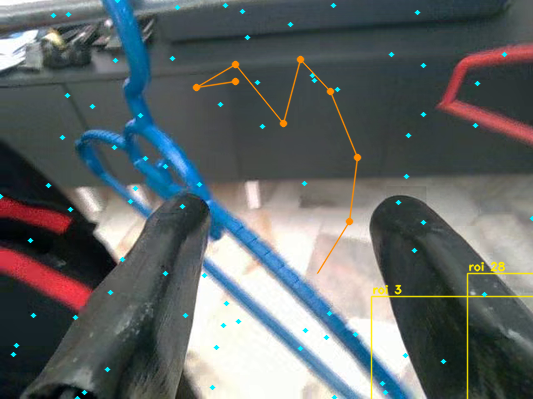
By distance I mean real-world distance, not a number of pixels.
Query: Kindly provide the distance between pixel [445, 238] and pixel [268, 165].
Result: About 31.9 inches.
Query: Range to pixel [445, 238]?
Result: It's about 2.8 inches away.
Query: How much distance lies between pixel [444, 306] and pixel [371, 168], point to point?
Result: Approximately 33.2 inches.
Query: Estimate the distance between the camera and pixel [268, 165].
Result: It's about 34.4 inches away.
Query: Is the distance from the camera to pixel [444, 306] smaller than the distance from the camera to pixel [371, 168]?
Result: Yep.
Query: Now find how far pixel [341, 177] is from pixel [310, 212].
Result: That's roughly 9.3 inches.
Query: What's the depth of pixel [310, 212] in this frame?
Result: About 43.2 inches.
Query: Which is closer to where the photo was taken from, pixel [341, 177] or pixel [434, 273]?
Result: Looks like pixel [434, 273].
